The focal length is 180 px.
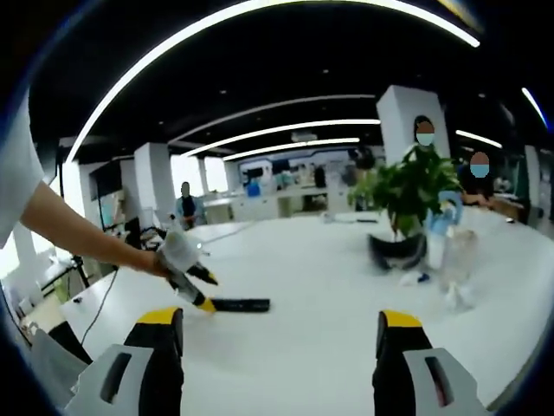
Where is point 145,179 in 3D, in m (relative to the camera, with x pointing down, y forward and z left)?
(-1.065, 3.469, 3.206)

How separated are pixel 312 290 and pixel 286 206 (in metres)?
3.15

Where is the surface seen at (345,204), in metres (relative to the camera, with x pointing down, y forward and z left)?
(-0.304, 2.654, -1.015)

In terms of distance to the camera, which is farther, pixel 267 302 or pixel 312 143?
pixel 312 143

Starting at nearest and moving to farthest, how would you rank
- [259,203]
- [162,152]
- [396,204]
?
[396,204], [259,203], [162,152]

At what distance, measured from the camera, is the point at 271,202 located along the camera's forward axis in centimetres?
294.4

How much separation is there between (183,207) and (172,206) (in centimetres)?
186.4

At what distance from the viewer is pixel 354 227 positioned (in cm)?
81.2

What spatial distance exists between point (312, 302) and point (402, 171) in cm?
42.1

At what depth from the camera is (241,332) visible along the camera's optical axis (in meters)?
0.30

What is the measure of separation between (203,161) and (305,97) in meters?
3.57

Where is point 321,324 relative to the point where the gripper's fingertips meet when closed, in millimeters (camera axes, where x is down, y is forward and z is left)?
(129, 168, -67)

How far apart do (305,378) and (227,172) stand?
5.74 m

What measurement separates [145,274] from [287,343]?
63.3 cm

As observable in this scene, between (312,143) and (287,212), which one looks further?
(312,143)

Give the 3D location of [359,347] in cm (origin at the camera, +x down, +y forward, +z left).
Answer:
(19.6, 22.4, -12.9)

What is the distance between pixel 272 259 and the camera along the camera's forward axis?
0.61m

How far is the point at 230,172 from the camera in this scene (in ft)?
17.73

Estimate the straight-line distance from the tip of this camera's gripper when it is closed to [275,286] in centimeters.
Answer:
33.8

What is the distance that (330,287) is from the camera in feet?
1.34

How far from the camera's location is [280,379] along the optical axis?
194 mm

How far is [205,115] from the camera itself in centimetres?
321.9

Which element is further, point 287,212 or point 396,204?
point 287,212

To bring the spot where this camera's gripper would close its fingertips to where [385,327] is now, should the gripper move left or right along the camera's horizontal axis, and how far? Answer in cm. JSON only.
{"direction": "right", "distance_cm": 4.5}

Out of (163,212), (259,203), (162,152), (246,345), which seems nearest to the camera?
(246,345)

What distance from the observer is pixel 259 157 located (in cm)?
513.1

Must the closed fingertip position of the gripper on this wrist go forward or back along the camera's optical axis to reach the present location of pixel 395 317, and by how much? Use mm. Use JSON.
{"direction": "back", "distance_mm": 49}
